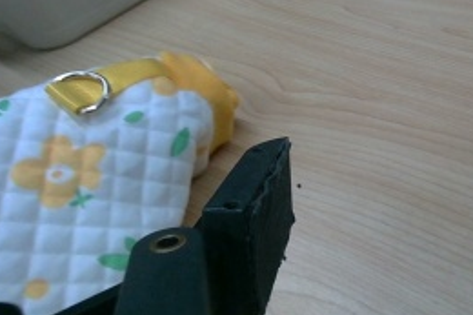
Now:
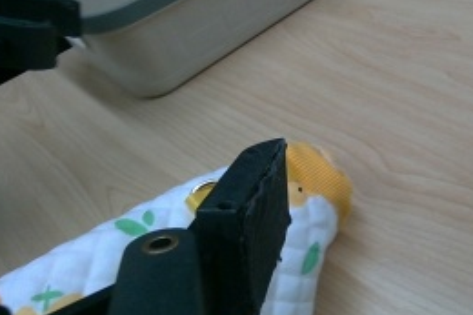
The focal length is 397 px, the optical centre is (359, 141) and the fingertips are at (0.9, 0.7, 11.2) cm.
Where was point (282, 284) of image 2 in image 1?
[151, 165]
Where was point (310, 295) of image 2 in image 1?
[183, 179]
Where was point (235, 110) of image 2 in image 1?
[137, 53]
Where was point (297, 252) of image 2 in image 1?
[164, 135]
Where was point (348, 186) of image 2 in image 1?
[233, 96]
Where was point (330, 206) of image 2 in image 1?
[204, 101]
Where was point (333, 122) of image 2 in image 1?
[234, 56]
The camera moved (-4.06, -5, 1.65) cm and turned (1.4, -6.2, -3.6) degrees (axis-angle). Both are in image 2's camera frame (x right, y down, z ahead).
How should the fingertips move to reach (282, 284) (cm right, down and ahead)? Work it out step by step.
Match in image 1: (151, 165)
Lens distortion: small
Corrected for the turn = (151, 165) rotated by (-1.4, 6.2, 3.6) degrees = (201, 162)
Disparity in y = 162 - 284 = -122 px
Pixels from centre = 162 - 141 = 21 px
Depth = (focal length × move down - pixels from centre × move ahead) / disparity = (397 × (-5) - 21 × 1.65) / (-122) = (-1985 - 34.65) / (-122) = -2019.65 / (-122) = 16.6 cm
Right of the camera = (x - centre x) × depth / focal length = (282 - 359) × 16.6 / 397 = -3.2 cm
Down from the camera = (y - centre y) × depth / focal length = (284 - 141) × 16.6 / 397 = 6.0 cm
Offset = (right, down, depth) - fingertips = (-3.2, 6.0, 16.6) - (0.9, 0.7, 11.2) = (-4.1, 5.3, 5.4) cm
Between the fingers? no
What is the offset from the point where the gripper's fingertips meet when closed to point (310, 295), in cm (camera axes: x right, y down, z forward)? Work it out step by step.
Match in image 1: (183, 179)
Lens distortion: small
Corrected for the turn = (183, 179) rotated by (-1.4, 6.2, 3.6) degrees = (230, 178)
Disparity in y = 178 - 295 = -117 px
Pixels from centre = 178 - 141 = 37 px
Depth = (focal length × move down - pixels from centre × move ahead) / disparity = (397 × (-5) - 37 × 1.65) / (-117) = (-1985 - 61.05) / (-117) = -2046.05 / (-117) = 17.5 cm
Right of the camera = (x - centre x) × depth / focal length = (310 - 359) × 17.5 / 397 = -2.2 cm
Down from the camera = (y - centre y) × depth / focal length = (295 - 141) × 17.5 / 397 = 6.8 cm
Offset = (right, down, depth) - fingertips = (-2.2, 6.8, 17.5) - (0.9, 0.7, 11.2) = (-3.1, 6.1, 6.3) cm
Between the fingers? no
